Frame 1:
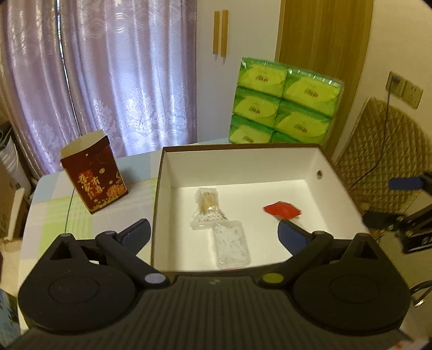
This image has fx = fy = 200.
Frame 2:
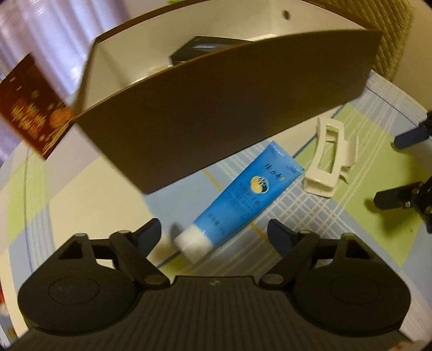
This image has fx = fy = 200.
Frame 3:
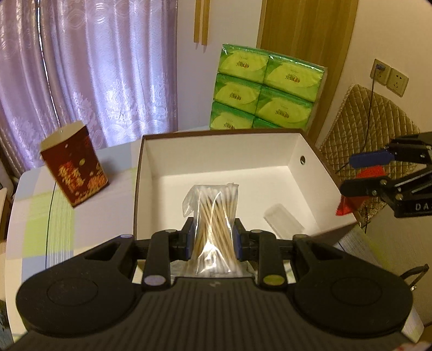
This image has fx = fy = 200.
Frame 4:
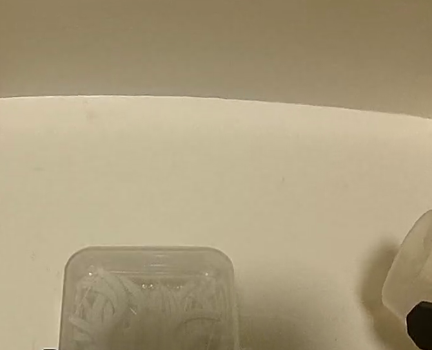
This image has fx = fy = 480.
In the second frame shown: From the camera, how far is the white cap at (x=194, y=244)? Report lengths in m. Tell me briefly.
Close to 0.153 m.
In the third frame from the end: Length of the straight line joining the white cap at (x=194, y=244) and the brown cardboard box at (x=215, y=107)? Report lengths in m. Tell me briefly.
Best guess: 0.108 m.
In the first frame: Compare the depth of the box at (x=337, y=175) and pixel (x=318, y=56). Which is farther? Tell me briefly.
Looks like pixel (x=318, y=56).
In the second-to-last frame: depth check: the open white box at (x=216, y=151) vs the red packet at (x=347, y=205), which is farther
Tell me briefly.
The open white box is farther.
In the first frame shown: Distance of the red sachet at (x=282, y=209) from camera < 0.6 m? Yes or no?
yes
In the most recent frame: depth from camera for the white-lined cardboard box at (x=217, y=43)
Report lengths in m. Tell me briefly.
The depth is 0.237 m.
